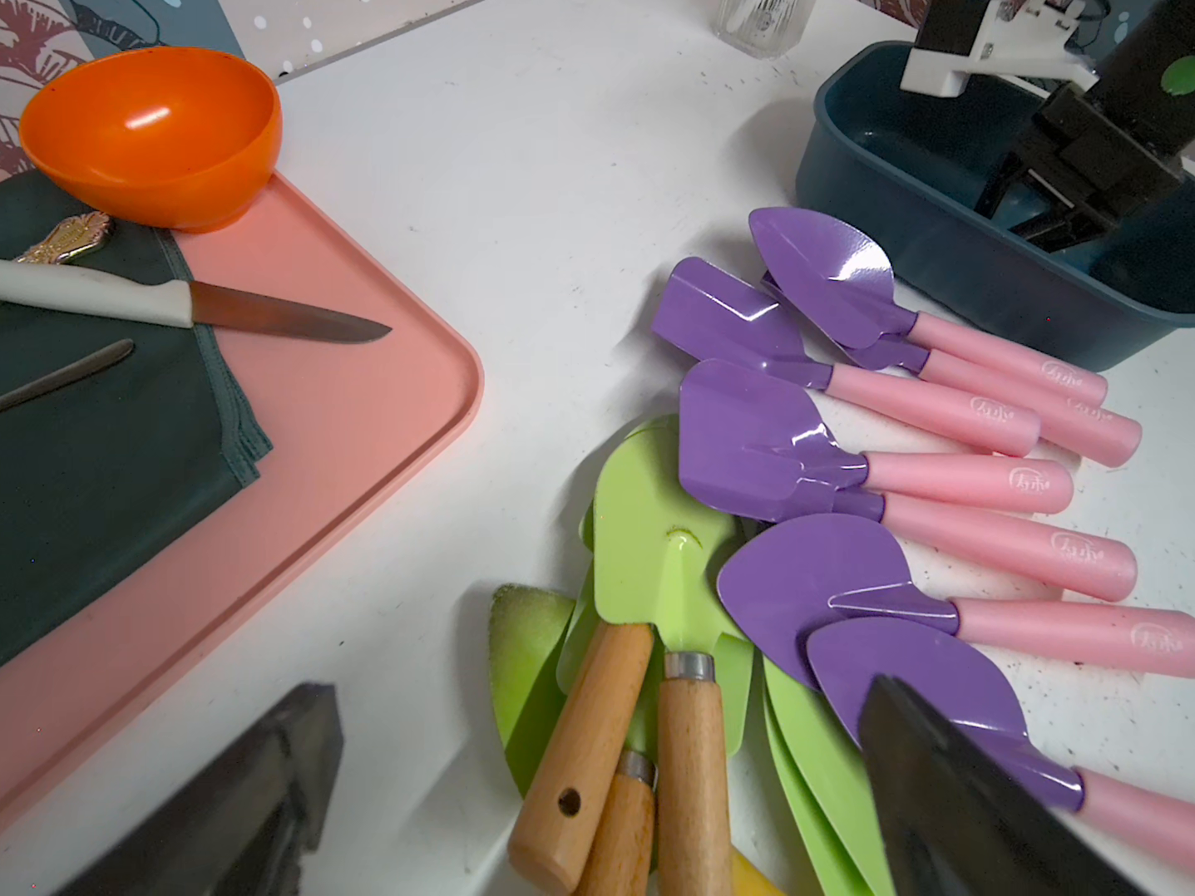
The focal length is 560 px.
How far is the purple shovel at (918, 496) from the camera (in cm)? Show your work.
True size ≈ 20.9 cm
Edges: (680, 423), (1135, 564)
Apparent size = √((1135 - 680)² + (564 - 423)²) = 476 px
Distance from the camera = focal length · true size / apparent size = 560 · 20.9 / 476 = 24.6 cm
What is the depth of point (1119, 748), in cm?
23.4
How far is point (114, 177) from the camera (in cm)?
29.7
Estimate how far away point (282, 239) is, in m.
0.320
